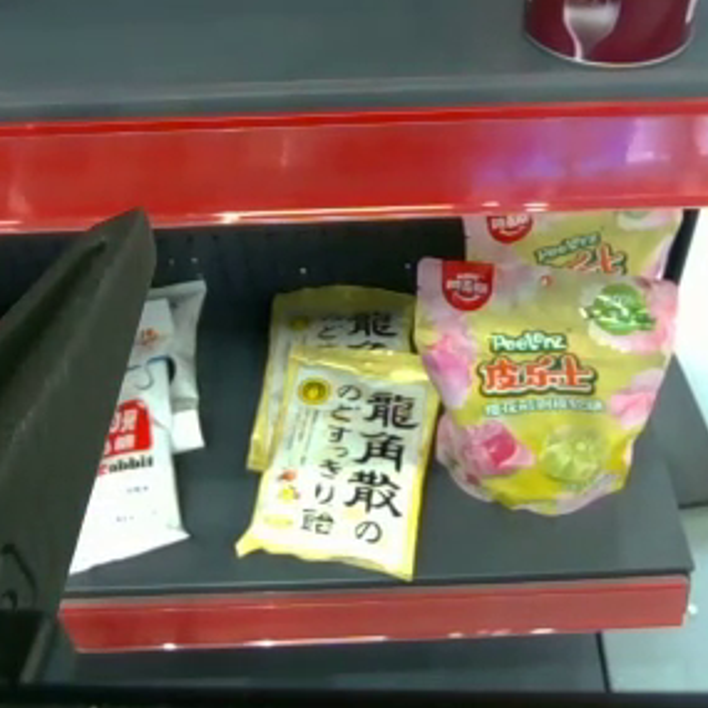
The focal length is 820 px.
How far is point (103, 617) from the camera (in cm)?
59.7
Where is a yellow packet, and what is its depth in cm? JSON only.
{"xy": [339, 503], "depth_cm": 61.6}
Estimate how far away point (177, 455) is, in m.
0.67
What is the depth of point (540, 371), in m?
0.56
